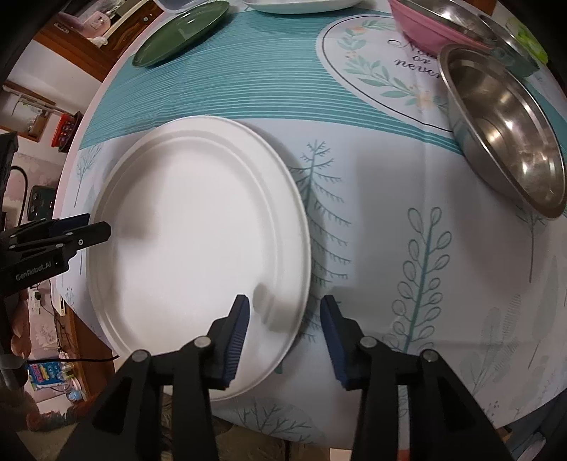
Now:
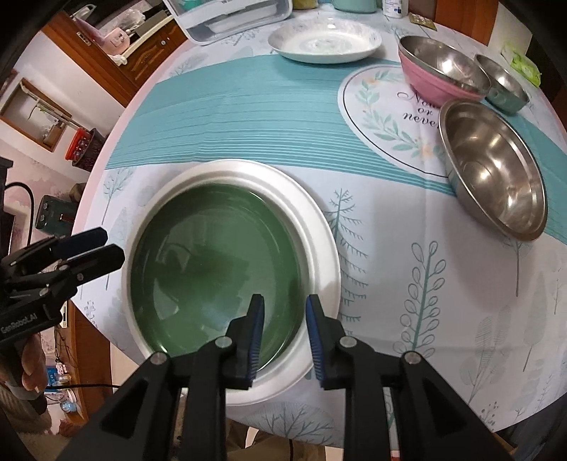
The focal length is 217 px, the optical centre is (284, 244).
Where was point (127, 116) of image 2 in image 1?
[101, 91]
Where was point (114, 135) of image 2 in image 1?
[88, 113]
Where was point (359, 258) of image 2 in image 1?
[339, 226]
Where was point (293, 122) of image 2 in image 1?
[262, 71]
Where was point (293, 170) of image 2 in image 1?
[260, 123]
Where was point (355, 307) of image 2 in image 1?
[334, 289]
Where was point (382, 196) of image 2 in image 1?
[369, 149]
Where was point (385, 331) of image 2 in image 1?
[373, 320]
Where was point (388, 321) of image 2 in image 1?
[376, 308]
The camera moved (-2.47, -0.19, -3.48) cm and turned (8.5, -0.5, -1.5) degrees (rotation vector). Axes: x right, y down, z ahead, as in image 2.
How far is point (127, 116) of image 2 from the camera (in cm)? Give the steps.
In image 1: (101, 91)
Lens distortion: too large to triangulate
Depth by eye ≈ 31.1 cm
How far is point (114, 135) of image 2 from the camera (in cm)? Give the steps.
In image 1: (88, 113)
Lens distortion: too large to triangulate
Depth by eye ≈ 30.4 cm
